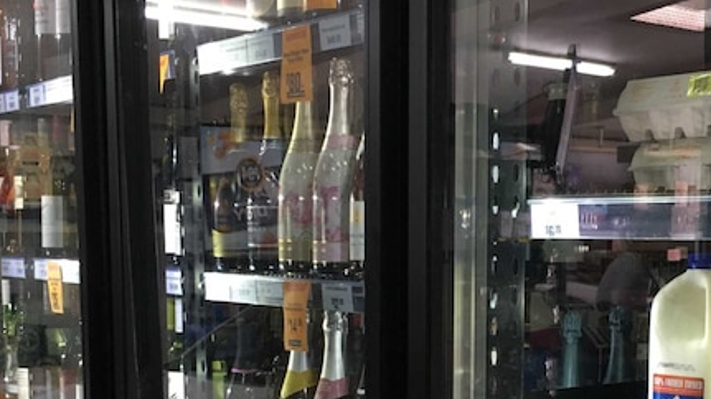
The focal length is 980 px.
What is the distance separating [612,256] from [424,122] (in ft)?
1.87

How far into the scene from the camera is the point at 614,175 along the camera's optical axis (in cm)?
152

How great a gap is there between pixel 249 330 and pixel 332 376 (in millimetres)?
289

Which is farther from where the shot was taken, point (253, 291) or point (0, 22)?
point (0, 22)

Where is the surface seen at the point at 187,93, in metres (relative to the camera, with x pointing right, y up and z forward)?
(-0.31, 0.20, 1.91)

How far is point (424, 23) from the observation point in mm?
1172

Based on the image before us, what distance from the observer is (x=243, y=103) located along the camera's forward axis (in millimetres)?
2130

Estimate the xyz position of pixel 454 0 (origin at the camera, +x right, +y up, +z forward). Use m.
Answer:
(0.12, 0.24, 1.18)

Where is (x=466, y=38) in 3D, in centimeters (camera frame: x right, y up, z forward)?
(13, 19, 118)

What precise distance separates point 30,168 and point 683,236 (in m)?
2.16

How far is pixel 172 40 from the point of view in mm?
1895

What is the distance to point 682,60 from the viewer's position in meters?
1.56

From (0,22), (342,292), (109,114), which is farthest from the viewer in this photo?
(0,22)

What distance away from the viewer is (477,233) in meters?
1.21

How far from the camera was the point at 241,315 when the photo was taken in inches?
81.8

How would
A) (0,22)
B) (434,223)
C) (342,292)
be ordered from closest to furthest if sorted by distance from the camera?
(434,223) → (342,292) → (0,22)

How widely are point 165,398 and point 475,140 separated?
0.96 m

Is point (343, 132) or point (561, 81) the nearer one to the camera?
point (561, 81)

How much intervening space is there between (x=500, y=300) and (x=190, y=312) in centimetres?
83

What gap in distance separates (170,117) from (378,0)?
2.49 ft

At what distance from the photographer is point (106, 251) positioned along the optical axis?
1778 mm

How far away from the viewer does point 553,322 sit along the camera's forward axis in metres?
1.58

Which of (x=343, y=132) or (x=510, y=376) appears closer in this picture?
(x=510, y=376)
